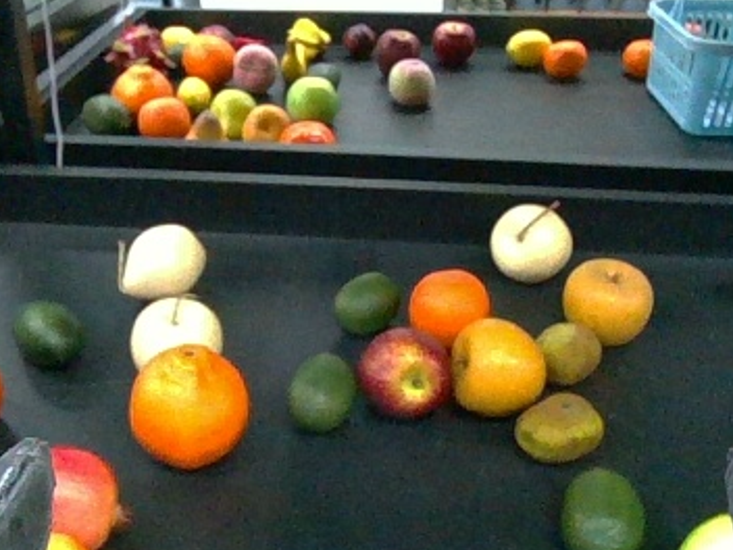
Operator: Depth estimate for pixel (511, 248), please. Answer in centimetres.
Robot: 102.6
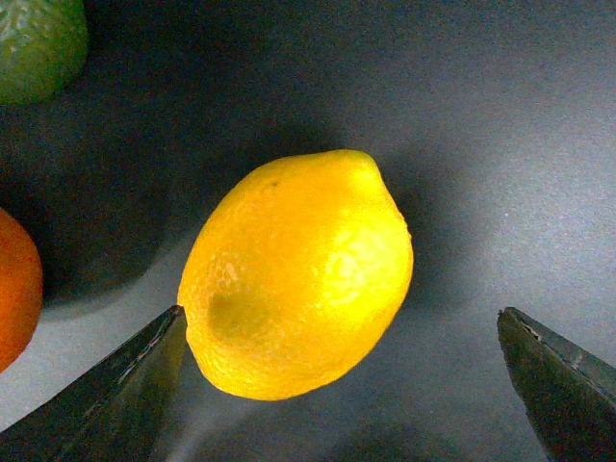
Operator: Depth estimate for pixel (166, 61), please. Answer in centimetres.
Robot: 14.3
